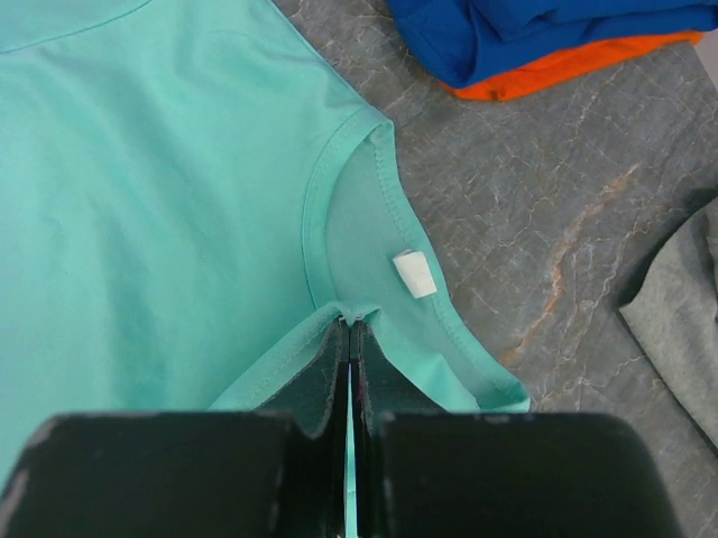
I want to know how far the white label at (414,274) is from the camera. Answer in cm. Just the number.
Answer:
24.8
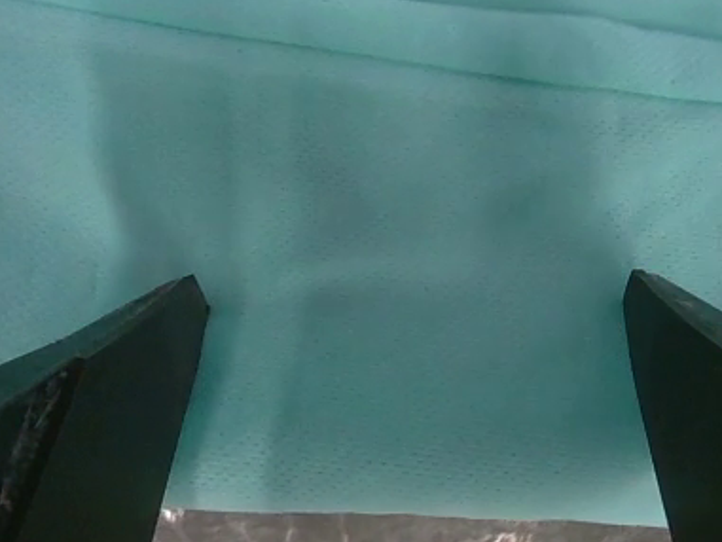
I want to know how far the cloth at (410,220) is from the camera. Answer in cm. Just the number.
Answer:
14.9
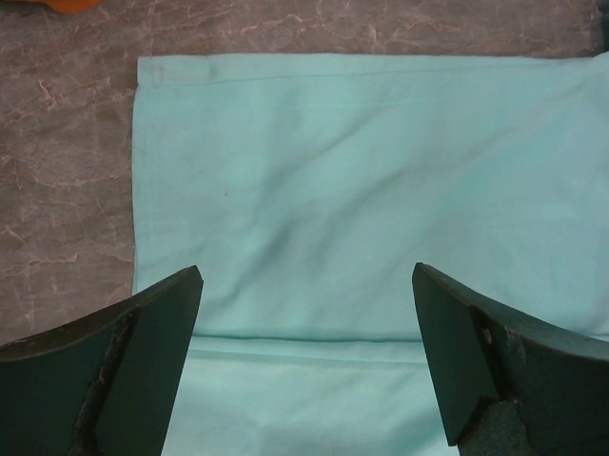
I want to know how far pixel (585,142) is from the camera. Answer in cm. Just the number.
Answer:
28.7
